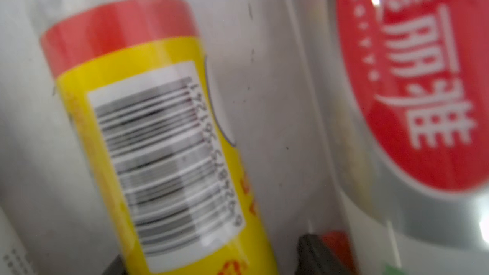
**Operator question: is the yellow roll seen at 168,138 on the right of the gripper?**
No.

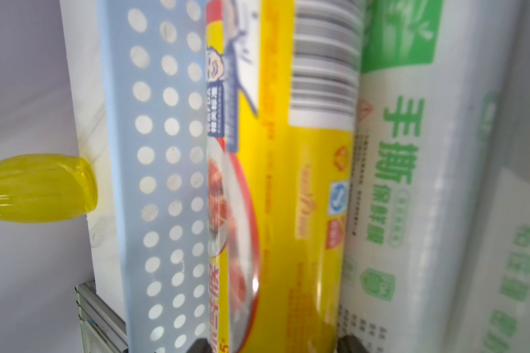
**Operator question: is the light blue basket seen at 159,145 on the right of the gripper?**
No.

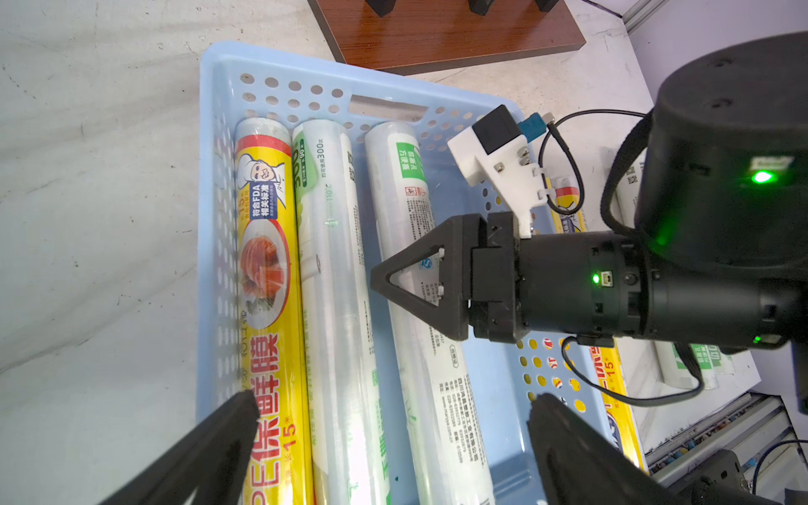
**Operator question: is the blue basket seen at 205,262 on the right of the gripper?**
No.

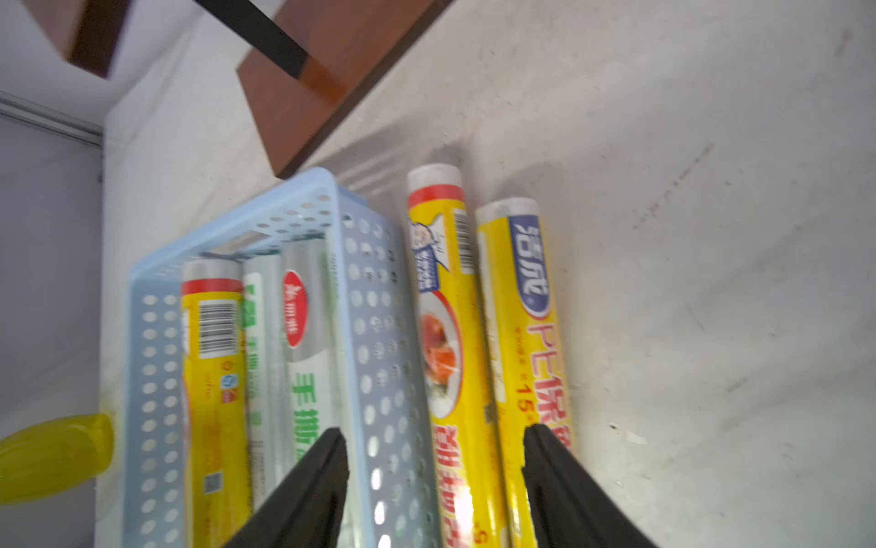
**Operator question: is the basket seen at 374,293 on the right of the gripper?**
No.

